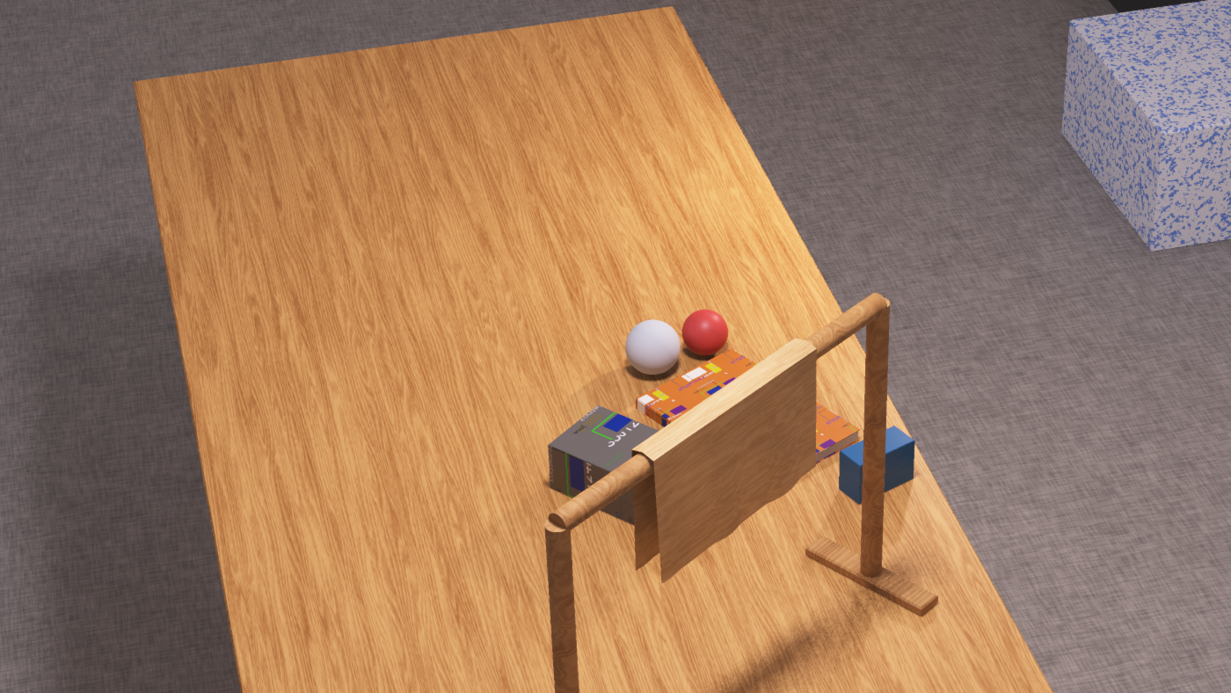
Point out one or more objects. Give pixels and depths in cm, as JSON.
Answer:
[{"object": "block", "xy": [893, 468], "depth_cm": 301.4}]

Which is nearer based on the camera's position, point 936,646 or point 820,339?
point 820,339

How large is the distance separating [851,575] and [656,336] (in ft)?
1.46

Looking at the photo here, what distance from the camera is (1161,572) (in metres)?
4.02

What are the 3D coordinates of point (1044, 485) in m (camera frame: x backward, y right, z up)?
(-4.205, 0.679, -0.221)

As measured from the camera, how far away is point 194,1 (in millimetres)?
5685

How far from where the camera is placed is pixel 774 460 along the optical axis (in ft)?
8.61

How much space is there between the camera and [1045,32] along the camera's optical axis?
5.44 metres

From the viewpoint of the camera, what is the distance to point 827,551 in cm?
292.3

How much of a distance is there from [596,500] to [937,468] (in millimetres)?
1897

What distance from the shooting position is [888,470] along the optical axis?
301.0cm

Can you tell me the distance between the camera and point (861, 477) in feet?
9.80

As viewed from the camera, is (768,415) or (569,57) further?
(569,57)

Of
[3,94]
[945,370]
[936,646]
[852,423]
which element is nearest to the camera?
[936,646]

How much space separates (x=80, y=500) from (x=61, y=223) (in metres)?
0.86

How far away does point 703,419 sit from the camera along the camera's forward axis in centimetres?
251.7

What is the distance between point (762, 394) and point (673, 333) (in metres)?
0.64

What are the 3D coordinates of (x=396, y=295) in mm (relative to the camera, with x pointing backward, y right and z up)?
(-3396, -279, 66)
